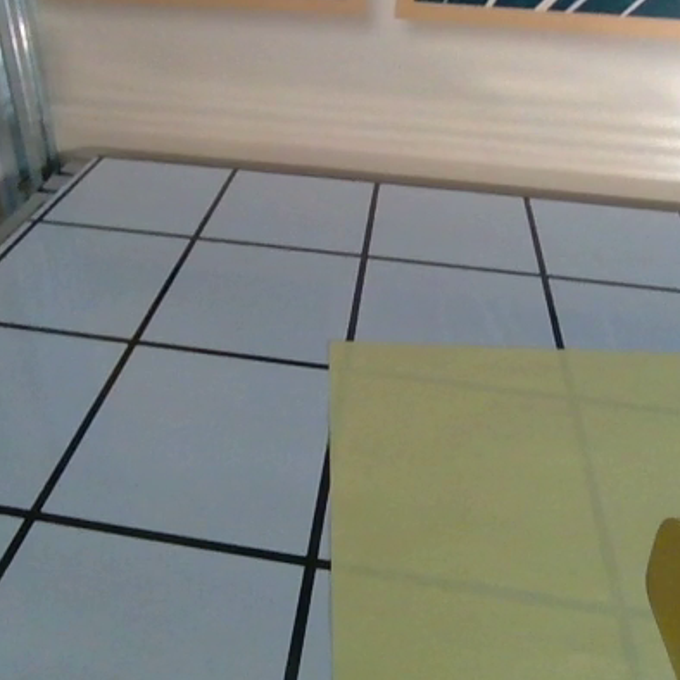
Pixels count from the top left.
Query: Need the left-right offset of the yellow sheet at (504, 480) wrt the fingertips. Answer in centimetres.
Result: 7.6 centimetres to the right
Query: What is the projected distance from the fingertips to the yellow sheet at (504, 480) along the approach direction? Answer in centimetres.
Result: ~13.5 centimetres
